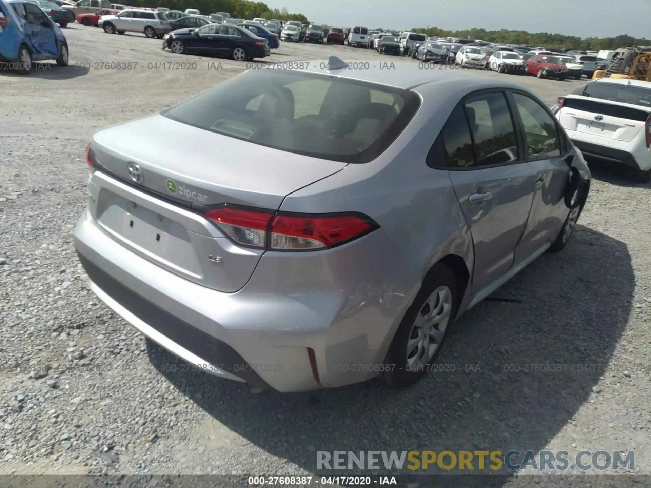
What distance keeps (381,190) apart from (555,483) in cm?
166

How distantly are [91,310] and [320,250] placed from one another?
206cm

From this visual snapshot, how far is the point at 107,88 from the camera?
1219 centimetres

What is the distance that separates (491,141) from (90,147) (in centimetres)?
240

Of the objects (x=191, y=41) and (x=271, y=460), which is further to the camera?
(x=191, y=41)

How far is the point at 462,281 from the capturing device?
10.2 feet

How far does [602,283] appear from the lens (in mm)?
4539

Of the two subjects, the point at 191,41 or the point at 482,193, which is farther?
the point at 191,41

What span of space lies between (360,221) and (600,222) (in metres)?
5.03

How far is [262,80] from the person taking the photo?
3.28 metres

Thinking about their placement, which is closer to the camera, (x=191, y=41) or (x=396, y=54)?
(x=191, y=41)

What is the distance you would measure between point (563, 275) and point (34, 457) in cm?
425

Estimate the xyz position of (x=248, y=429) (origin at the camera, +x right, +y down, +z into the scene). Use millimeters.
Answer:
(-392, 946, 2602)

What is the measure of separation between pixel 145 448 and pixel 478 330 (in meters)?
2.34

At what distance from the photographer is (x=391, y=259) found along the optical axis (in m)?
2.35

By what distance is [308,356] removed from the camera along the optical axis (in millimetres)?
2211

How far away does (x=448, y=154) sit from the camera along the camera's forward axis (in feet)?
9.26

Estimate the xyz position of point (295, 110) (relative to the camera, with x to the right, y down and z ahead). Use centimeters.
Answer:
(-17, -78, 297)

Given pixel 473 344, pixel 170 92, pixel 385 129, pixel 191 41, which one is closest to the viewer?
pixel 385 129

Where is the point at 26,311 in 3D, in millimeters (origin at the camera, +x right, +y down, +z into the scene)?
(-1954, 440, 3328)

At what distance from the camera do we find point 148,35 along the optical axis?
104 ft

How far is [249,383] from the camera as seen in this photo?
2.31 m

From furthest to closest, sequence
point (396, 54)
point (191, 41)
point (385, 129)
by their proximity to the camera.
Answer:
point (396, 54) > point (191, 41) > point (385, 129)
